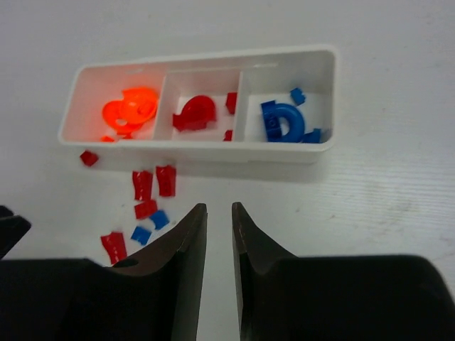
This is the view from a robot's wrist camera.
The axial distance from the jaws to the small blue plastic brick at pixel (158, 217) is 7.6cm.
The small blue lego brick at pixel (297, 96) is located 18.6cm from the end effector's fingertips.
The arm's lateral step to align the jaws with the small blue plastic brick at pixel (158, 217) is 6.9cm left.
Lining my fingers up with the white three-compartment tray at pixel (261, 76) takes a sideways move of 3.9cm right.
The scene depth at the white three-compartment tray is 28.3cm.
